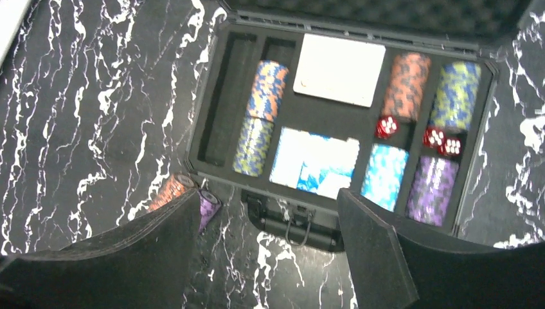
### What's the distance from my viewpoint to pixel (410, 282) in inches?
2.9 inches

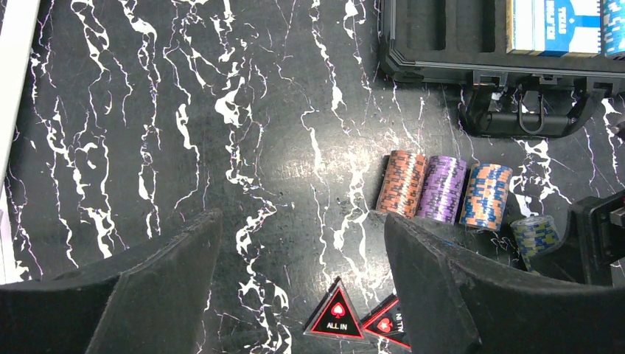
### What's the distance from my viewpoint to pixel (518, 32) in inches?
12.5 inches

